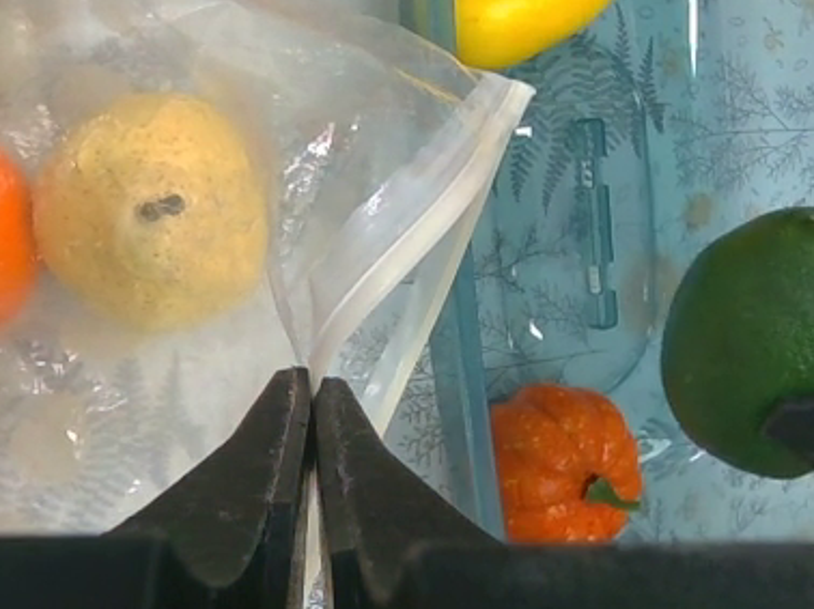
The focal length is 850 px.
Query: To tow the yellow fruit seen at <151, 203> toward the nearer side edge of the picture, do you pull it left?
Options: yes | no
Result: yes
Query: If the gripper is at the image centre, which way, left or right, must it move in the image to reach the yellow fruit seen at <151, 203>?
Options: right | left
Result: left
